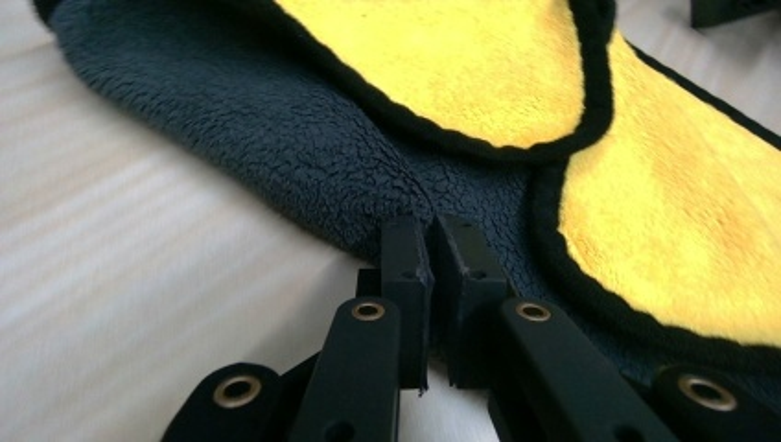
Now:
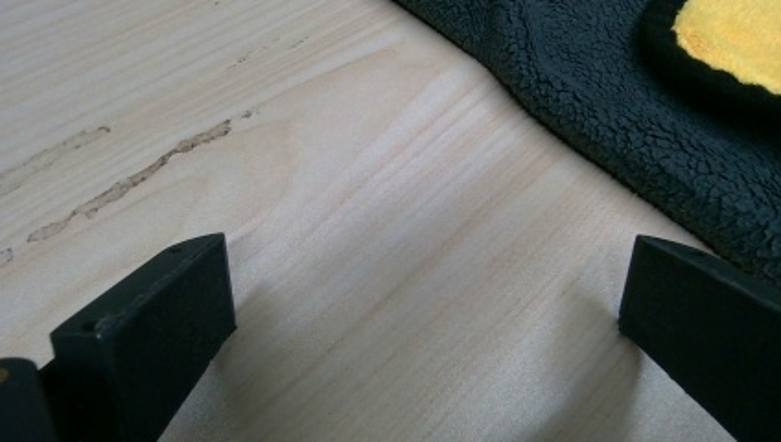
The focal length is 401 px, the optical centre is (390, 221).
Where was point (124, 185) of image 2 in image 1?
out of view
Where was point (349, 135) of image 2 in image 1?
out of view
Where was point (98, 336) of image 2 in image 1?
on the gripper
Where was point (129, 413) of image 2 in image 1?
on the gripper
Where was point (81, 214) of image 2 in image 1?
out of view
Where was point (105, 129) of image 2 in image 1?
out of view
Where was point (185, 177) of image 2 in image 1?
out of view
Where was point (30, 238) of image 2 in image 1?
out of view
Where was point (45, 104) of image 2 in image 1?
out of view
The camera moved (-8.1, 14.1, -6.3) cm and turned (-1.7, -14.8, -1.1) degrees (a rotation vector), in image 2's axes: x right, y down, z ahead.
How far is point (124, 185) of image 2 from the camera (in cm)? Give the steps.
Match in image 1: out of view, so can't triangulate
Depth by eye ≈ 11.4 cm
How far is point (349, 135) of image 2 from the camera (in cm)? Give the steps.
Match in image 1: out of view, so can't triangulate
Depth by eye ≈ 12.2 cm
